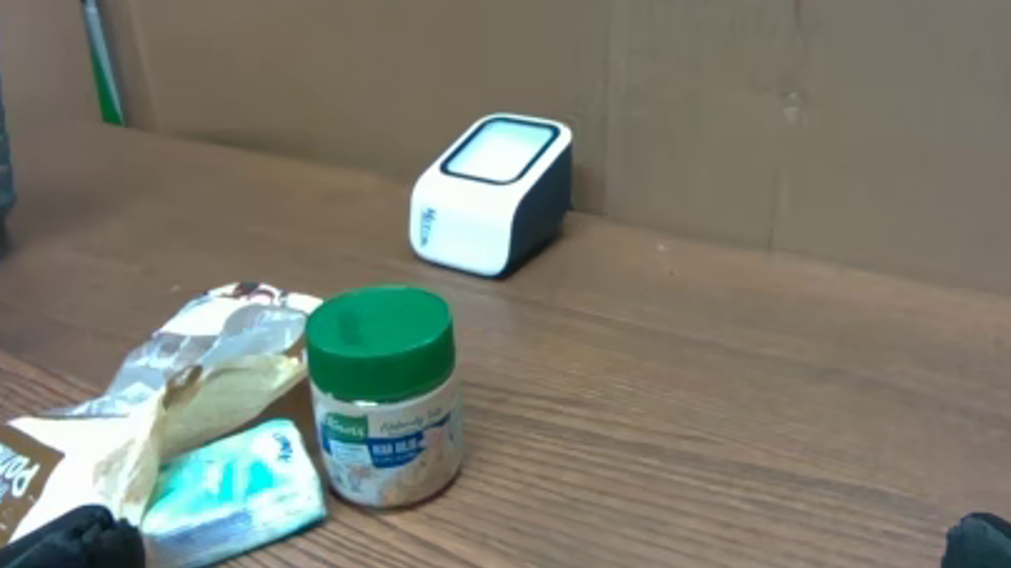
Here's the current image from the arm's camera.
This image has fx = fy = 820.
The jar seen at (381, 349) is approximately 2.5 in in width.
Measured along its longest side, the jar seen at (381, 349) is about 3.9 in.
